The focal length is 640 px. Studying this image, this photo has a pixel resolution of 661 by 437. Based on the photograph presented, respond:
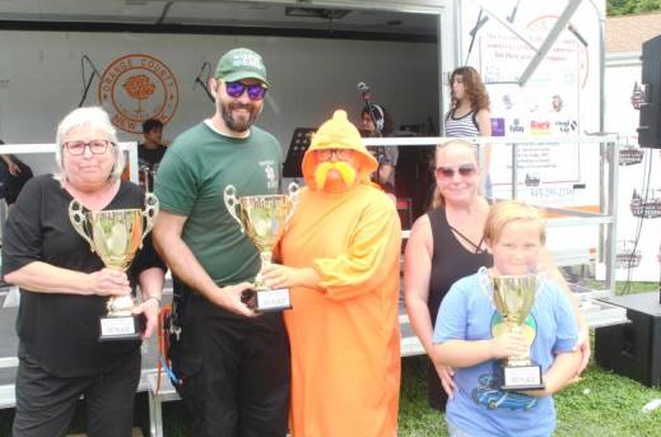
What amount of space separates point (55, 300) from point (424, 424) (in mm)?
2392

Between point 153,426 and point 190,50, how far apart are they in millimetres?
5859

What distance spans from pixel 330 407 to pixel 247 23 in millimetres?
6548

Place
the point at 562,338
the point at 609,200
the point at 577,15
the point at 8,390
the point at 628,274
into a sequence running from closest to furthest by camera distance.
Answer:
the point at 562,338
the point at 8,390
the point at 609,200
the point at 577,15
the point at 628,274

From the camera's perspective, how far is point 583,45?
5490 mm

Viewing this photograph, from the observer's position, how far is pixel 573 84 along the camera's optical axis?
5.48m

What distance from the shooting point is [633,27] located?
43.4 ft

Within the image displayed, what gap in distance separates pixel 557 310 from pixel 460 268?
447 millimetres

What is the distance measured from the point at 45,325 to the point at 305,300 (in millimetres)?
870

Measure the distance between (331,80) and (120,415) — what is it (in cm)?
703

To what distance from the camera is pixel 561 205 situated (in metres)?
5.55

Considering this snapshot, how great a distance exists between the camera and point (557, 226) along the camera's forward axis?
4063mm

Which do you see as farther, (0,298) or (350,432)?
(0,298)

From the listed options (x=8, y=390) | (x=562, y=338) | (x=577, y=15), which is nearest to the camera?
(x=562, y=338)

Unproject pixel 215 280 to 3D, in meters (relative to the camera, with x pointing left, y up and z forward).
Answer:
(0.41, -0.22, 2.29)

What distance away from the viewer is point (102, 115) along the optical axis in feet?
6.80

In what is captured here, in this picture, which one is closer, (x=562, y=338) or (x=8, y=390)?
(x=562, y=338)

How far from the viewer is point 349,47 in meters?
8.70

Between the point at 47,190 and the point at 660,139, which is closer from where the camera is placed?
the point at 47,190

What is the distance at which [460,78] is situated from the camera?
4.54 m

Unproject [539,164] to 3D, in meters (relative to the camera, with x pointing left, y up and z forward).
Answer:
(-1.79, 0.46, 5.46)

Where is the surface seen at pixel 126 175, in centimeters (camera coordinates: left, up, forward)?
(151, 32, 471)

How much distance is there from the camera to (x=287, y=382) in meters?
2.42
